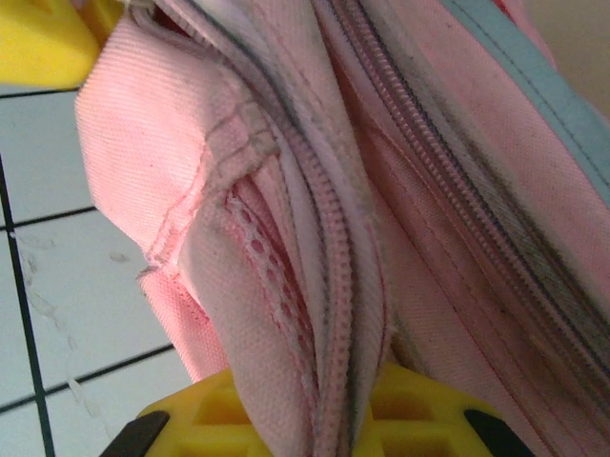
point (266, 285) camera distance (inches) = 2.8
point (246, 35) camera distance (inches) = 2.8
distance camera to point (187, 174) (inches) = 3.0
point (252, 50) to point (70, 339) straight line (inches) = 7.8
